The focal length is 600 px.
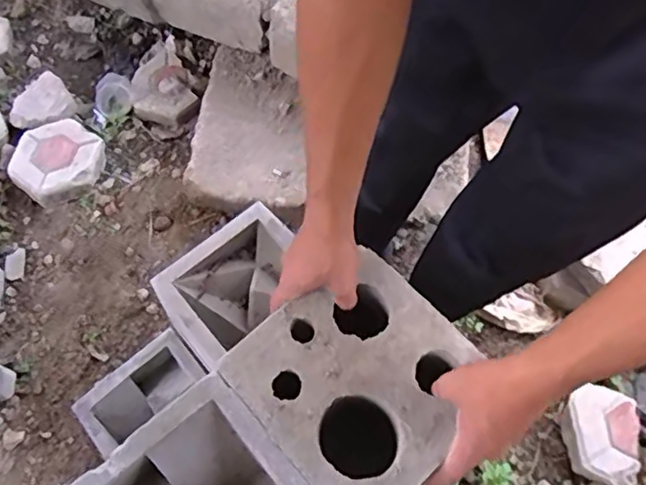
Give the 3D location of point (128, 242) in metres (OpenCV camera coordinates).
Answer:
(-0.424, -0.001, 1.264)

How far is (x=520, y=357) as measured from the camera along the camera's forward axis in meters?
0.501

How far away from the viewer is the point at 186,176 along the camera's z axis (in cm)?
124.8

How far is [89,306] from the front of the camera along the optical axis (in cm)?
120.1

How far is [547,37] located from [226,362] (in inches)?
16.66

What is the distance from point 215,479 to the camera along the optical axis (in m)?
0.579

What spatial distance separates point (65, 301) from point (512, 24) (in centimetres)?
101.0

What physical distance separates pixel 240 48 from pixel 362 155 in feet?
3.260

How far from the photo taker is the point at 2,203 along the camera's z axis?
4.223 feet

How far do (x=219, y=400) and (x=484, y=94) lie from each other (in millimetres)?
452

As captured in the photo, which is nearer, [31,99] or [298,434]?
[298,434]

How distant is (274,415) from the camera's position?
563 mm

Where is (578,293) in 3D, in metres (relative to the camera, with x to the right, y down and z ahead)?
(0.482, 0.094, 1.195)

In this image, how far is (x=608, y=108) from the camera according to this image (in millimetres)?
541

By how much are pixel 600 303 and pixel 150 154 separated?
3.755ft

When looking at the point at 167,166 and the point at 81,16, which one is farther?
the point at 81,16

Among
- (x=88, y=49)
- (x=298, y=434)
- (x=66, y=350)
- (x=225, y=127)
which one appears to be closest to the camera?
(x=298, y=434)

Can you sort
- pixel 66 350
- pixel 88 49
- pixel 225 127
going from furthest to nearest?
1. pixel 88 49
2. pixel 225 127
3. pixel 66 350

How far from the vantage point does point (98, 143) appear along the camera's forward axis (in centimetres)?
132.8

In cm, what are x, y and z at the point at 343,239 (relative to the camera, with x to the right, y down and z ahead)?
(1.7, -0.3, 54.4)

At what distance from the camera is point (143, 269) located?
4.079 ft

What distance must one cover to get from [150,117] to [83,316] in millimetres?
519

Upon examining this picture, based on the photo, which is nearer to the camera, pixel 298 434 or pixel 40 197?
pixel 298 434
